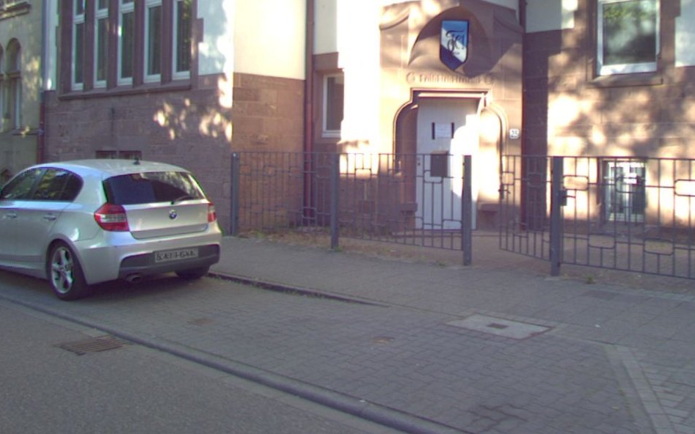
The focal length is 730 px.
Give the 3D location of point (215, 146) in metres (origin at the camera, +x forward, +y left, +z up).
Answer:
(11.99, 2.14, 1.13)

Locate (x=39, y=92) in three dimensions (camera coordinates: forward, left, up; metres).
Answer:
(16.13, 6.70, 2.66)

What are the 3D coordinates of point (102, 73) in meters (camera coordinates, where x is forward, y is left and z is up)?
(15.55, 5.17, 2.96)

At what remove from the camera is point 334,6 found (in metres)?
12.3

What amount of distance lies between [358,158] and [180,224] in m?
4.78

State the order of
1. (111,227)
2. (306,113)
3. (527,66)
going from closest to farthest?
(111,227)
(527,66)
(306,113)

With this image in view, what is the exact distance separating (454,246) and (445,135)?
248 cm

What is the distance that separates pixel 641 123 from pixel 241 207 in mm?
6346

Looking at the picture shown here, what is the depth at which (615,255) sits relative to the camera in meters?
8.86

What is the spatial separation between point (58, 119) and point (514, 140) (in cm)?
983

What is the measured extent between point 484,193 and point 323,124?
315 centimetres

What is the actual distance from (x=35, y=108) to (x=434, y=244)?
419 inches

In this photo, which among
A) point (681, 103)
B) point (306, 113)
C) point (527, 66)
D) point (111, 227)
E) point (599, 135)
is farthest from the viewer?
point (306, 113)

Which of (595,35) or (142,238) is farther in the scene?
(595,35)

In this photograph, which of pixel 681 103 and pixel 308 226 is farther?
pixel 308 226

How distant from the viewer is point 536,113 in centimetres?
1176

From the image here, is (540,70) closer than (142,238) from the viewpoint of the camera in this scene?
No

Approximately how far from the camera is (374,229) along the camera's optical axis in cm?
1182

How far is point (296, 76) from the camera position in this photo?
1264cm

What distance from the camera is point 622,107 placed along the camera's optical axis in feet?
35.3

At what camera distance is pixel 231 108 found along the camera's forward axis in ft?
38.5

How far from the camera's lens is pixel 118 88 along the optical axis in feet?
46.1

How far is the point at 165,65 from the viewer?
13156 millimetres
